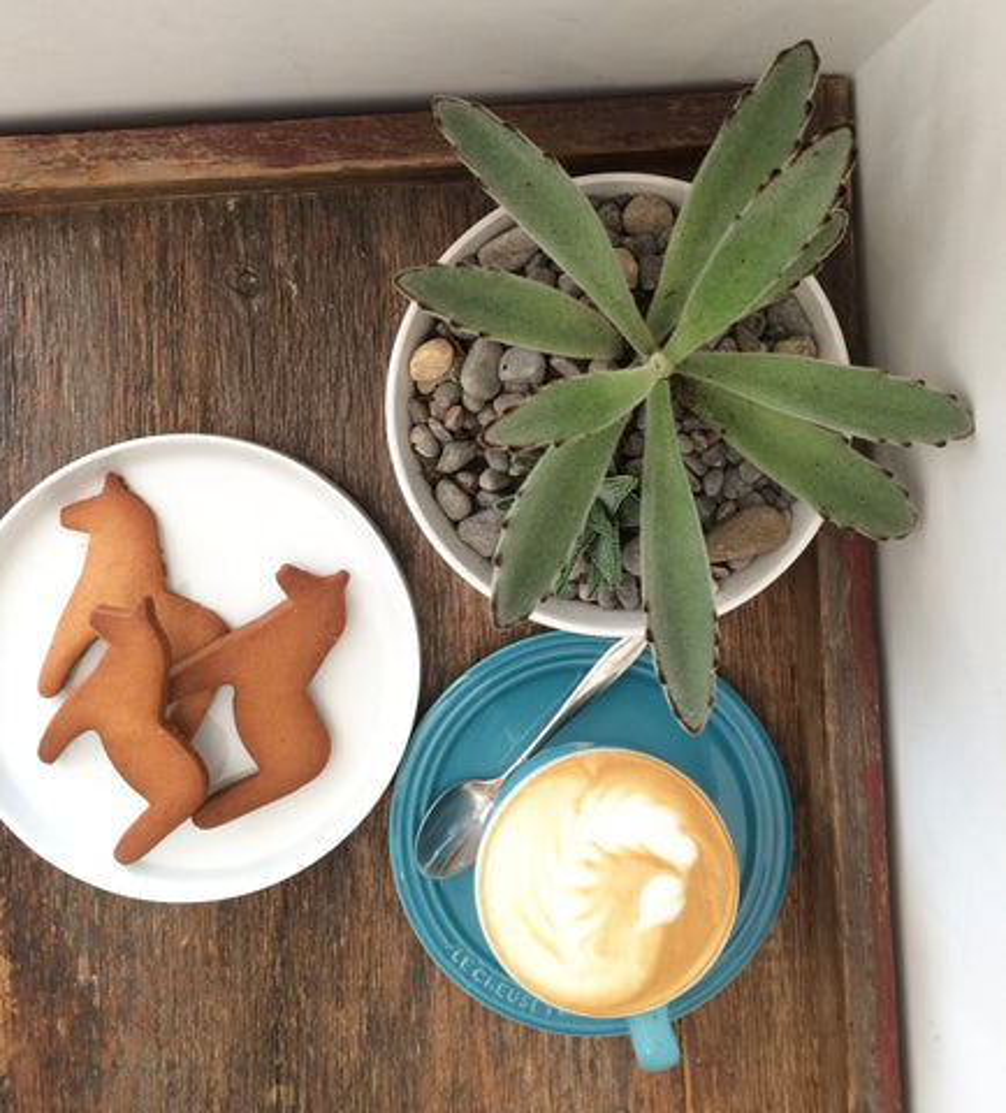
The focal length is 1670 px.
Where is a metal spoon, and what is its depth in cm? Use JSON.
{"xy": [478, 796], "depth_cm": 62.7}
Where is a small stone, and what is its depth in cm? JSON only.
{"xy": [747, 534], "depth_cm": 56.9}
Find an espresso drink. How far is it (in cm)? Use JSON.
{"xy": [606, 884], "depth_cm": 57.0}
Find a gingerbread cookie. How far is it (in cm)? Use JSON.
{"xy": [133, 726], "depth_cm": 61.9}
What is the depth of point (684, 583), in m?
0.505
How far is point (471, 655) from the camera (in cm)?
64.1
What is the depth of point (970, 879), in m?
0.570
